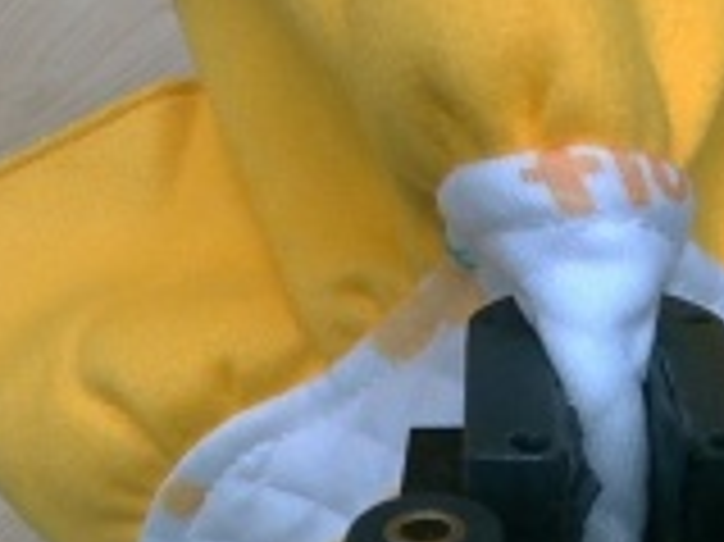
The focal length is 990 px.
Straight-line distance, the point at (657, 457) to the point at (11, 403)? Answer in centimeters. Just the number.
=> 10.6
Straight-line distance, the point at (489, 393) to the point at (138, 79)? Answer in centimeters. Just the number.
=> 22.8
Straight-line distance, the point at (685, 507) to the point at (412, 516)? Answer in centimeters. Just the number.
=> 2.1
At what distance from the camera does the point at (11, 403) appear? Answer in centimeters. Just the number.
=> 15.4
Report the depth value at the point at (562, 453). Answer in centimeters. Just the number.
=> 7.5
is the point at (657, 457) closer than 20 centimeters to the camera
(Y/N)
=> Y
